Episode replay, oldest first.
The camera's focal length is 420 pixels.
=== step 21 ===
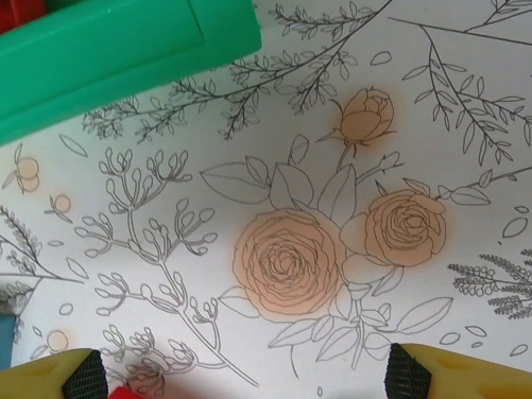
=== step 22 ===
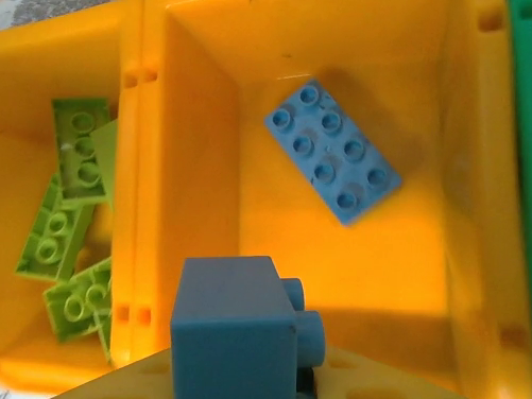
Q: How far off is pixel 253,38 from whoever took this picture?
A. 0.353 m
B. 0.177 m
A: B
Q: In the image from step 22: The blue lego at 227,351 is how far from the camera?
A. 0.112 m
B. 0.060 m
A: B
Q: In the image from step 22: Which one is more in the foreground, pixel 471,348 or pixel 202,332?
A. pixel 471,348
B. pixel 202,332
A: B
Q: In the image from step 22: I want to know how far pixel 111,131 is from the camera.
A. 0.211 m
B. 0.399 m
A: A
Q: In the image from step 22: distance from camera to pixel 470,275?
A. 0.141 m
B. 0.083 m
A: A
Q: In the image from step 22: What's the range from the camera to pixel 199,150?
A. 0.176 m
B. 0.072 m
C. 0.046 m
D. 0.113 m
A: A
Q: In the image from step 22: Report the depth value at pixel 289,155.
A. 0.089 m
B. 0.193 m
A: B
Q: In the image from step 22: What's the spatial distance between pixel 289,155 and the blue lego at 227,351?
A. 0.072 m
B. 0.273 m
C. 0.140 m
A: C
